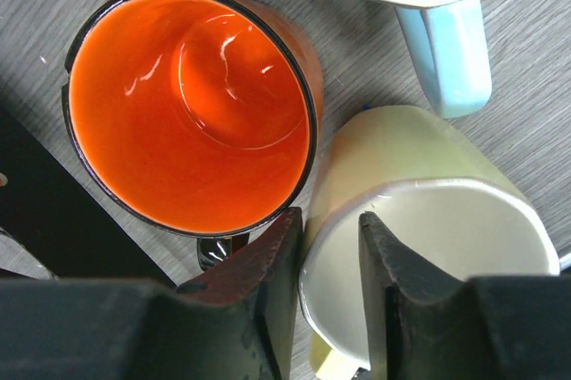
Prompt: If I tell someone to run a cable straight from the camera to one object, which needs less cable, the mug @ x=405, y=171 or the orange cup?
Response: the mug

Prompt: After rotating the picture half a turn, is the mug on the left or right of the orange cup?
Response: left

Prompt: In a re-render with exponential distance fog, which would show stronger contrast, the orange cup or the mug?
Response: the mug

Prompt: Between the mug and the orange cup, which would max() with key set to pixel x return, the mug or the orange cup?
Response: the mug

